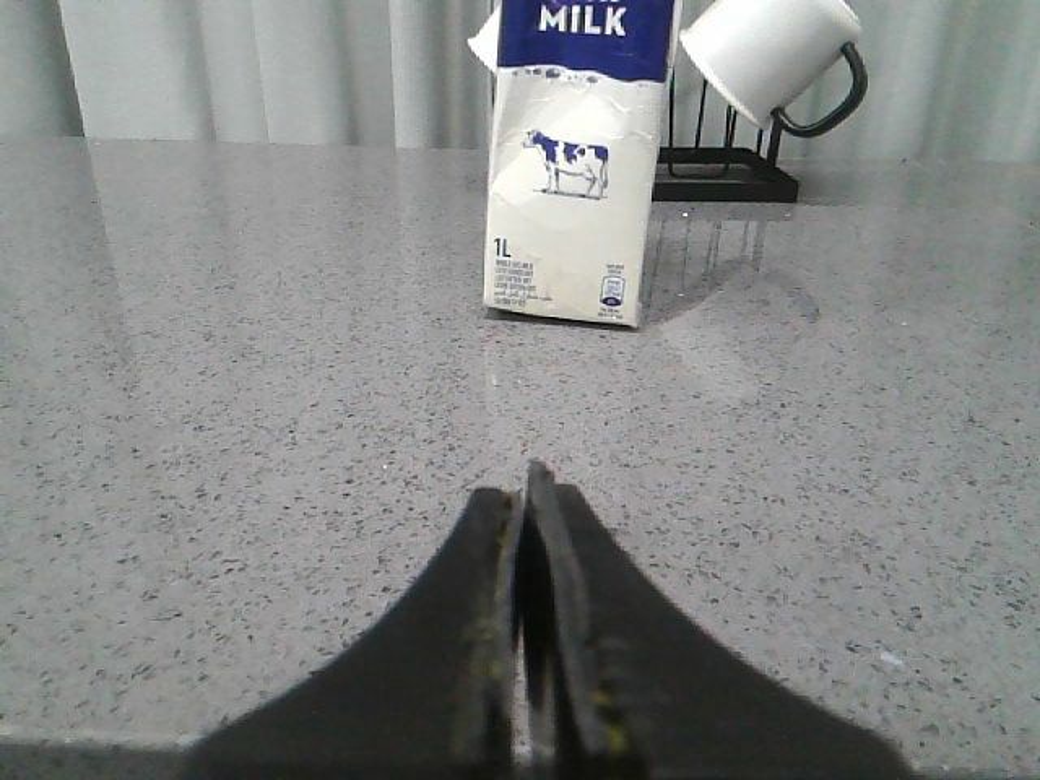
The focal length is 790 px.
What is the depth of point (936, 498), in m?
0.255
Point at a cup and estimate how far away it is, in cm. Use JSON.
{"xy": [759, 49], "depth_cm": 52.0}
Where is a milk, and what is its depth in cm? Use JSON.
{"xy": [582, 64], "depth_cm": 32.6}
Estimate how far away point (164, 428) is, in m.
0.288
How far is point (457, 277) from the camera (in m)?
0.435
